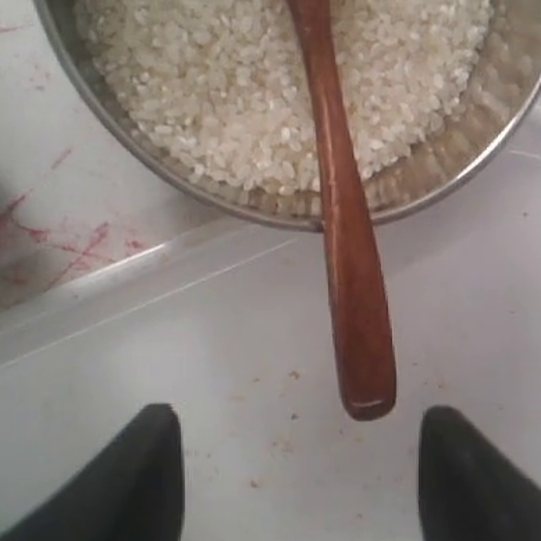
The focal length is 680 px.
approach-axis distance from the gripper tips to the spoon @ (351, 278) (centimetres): 6.6
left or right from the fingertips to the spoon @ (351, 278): right
